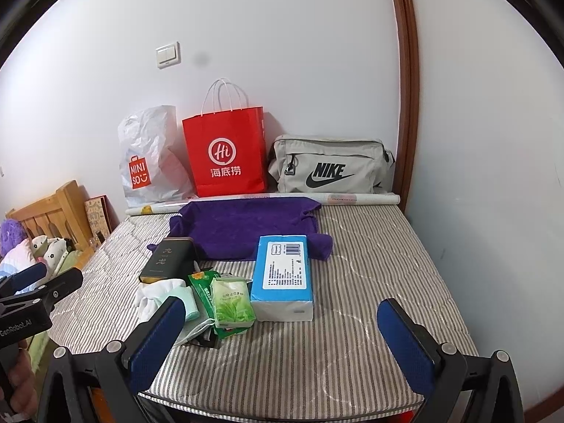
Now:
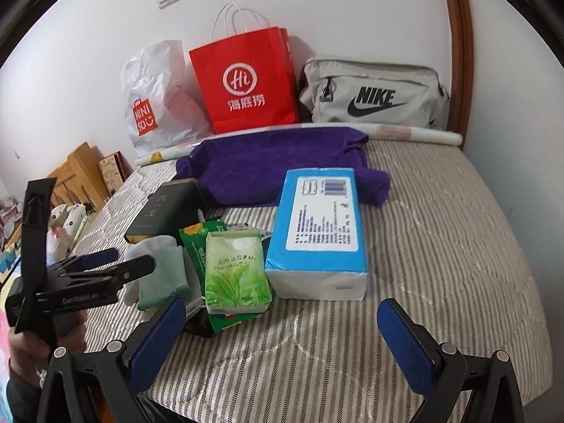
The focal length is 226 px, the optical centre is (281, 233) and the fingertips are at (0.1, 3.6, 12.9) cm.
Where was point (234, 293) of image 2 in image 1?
[233, 314]
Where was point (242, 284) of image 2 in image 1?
[237, 309]
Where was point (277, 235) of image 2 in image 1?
[256, 280]
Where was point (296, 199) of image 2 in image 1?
[267, 257]
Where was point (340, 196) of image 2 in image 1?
[296, 255]
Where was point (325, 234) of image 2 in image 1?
[286, 279]
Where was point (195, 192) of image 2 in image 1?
[192, 248]
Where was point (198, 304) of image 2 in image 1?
[207, 323]
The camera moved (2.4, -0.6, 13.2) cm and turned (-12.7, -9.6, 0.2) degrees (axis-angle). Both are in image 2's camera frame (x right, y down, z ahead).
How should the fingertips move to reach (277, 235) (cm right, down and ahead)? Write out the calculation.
Same point in image 1: (256, 280)
Lens distortion: small
With the camera's turn undone = (256, 280) rotated by (12.7, 9.6, -0.2) degrees = (294, 229)
Disparity in x = 294 - 277 = 17 px
Pixels from centre = 294 - 281 = 13 px
Depth = (focal length * move right - pixels from centre * move ahead) / disparity = (226 * 2.4 - 13 * 13.2) / 17 = (542.4 - 171.6) / 17 = 370.8 / 17 = 21.8 cm
Right of the camera = (x - centre x) * depth / focal length = (277 - 281) * 21.8 / 226 = -0.4 cm
Down from the camera = (y - centre y) * depth / focal length = (235 - 233) * 21.8 / 226 = 0.2 cm
From the fingertips = (right, down, depth) - fingertips = (-0.4, 0.2, 21.8) - (0.1, 3.6, 12.9) = (-0.5, -3.4, 8.9) cm
Between the fingers? no
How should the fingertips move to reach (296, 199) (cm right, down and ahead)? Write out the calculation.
Same point in image 1: (267, 257)
Lens distortion: small
With the camera's turn undone = (267, 257) rotated by (12.7, 9.6, -0.2) degrees = (305, 207)
Disparity in x = 305 - 296 = 9 px, too small to triangulate
Depth: about 24.6 cm
Right of the camera = (x - centre x) * depth / focal length = (296 - 281) * 24.6 / 226 = 1.6 cm
Down from the camera = (y - centre y) * depth / focal length = (199 - 233) * 24.6 / 226 = -3.7 cm
From the fingertips = (right, down, depth) - fingertips = (1.6, -3.7, 24.6) - (0.1, 3.6, 12.9) = (1.5, -7.3, 11.7) cm
Between the fingers? no
